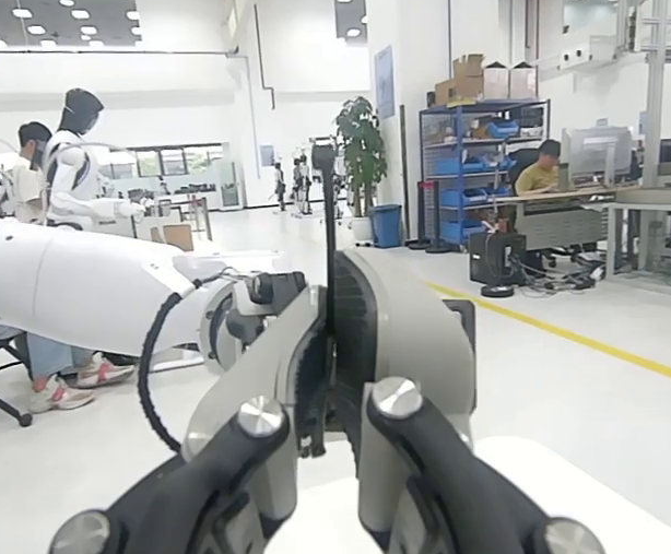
[INFO] the spot at pixel (455, 108) camera range: 5.24 meters
[INFO] the spot at pixel (177, 40) camera range: 6.90 meters
[INFO] the spot at pixel (477, 166) camera range: 5.12 meters
[INFO] the spot at pixel (80, 39) camera range: 6.63 meters
[INFO] the spot at pixel (510, 340) camera range: 2.89 meters
[INFO] the spot at pixel (96, 71) camera range: 6.67 meters
